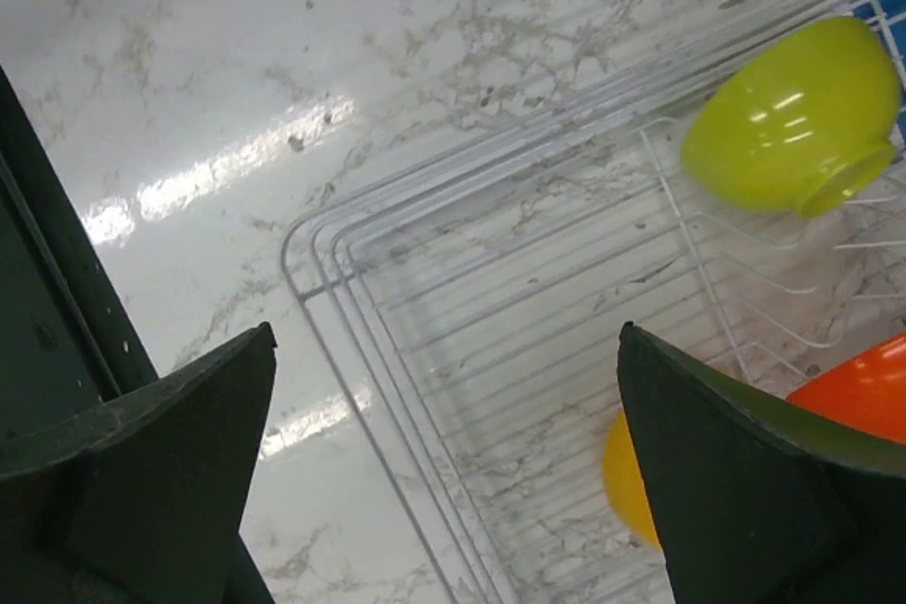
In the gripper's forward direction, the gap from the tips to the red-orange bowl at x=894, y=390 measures 0.057 m.
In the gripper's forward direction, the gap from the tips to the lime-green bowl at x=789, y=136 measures 0.149 m.
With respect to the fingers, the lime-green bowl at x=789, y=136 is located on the right.
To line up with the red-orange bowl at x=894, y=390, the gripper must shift right.
